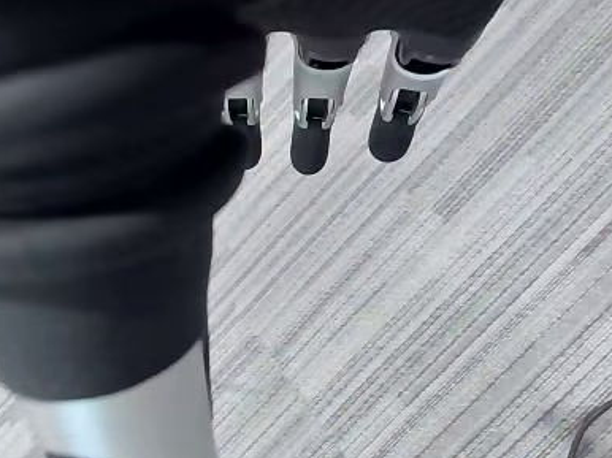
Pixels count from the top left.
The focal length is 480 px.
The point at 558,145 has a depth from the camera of 26.1 inches.
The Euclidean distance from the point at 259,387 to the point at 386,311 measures 8.4 inches.
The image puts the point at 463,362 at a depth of 23.9 inches.
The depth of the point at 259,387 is 27.3 inches.
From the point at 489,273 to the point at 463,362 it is 4.5 inches.
